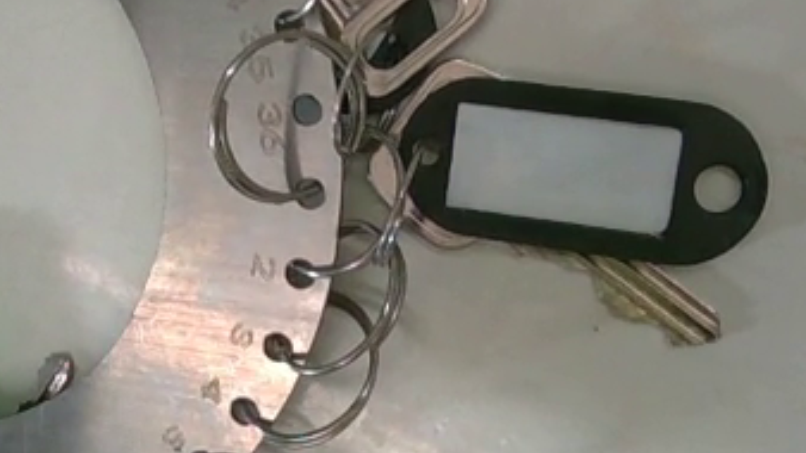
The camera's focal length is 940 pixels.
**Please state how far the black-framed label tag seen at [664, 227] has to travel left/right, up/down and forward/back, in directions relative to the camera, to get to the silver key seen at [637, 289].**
3 millimeters left, 8 millimeters down, 2 millimeters forward

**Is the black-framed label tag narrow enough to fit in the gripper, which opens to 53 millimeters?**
yes

